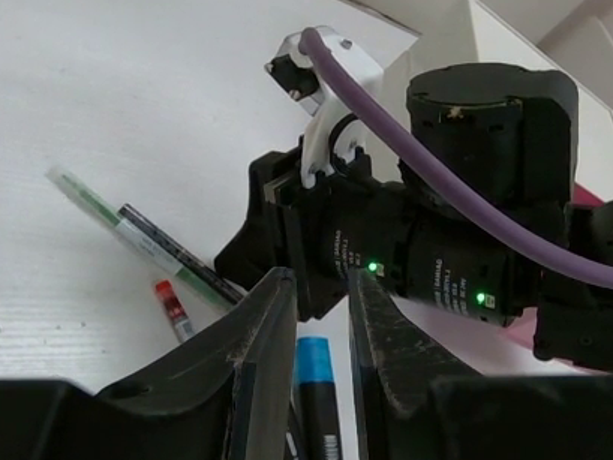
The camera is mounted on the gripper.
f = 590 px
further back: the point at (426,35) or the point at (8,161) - the point at (426,35)
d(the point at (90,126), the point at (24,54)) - 64 mm
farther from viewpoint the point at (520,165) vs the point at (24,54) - the point at (24,54)
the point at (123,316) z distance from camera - 355 mm
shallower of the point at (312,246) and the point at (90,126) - the point at (312,246)
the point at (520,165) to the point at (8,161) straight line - 293 mm
